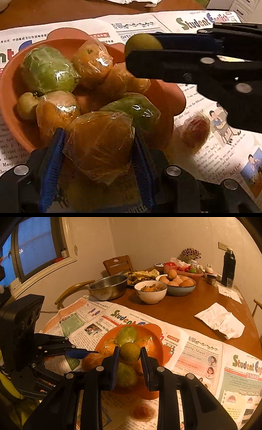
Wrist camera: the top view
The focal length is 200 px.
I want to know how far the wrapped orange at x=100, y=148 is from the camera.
3.9 inches
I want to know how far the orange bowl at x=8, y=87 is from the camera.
5.7 inches
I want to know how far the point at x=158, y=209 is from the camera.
2.8 inches
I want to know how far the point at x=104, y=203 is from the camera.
5.4 inches
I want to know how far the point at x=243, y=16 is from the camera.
96.9 inches
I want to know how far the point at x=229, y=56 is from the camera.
5.3 inches
